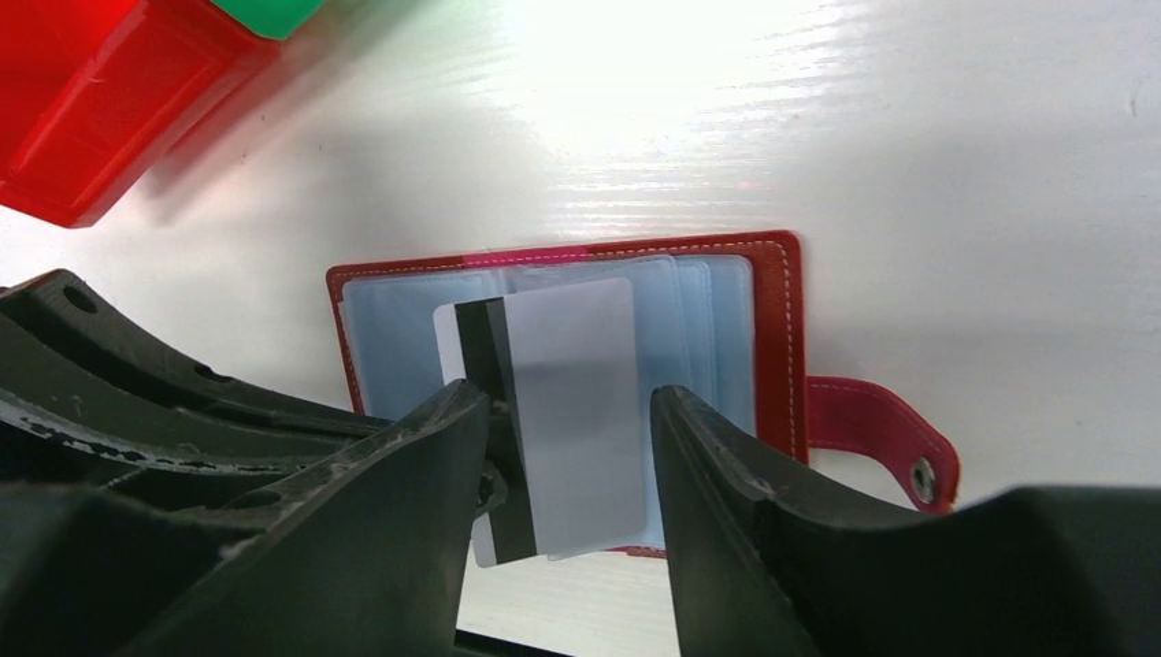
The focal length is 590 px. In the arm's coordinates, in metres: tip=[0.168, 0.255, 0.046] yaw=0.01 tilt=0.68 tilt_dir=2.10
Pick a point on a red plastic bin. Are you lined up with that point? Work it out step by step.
Red plastic bin: at (118, 67)
Where the gripper would land if lowered vertically: (587, 376)
Offset right in the picture: about -0.136 m
Offset up in the picture: about 0.082 m
Picture right, in the arm's axes = (cos(yaw), sin(yaw)) = (cos(0.01), sin(0.01)) = (1.000, 0.010)
Picture up, in the arm's axes = (-sin(yaw), cos(yaw)) = (-0.010, 1.000)
Move = offset right * picture right + offset up * picture up = -0.136 * (1.000, 0.010) + 0.082 * (-0.010, 1.000) = (-0.137, 0.081) m
Goal = tip + move = (0.168, 0.255) + (-0.137, 0.081) = (0.031, 0.336) m
Length of the move = sqrt((-0.137)^2 + 0.081^2) = 0.159 m
Lined up (within 0.02 m)? 0.159 >= 0.02, so no
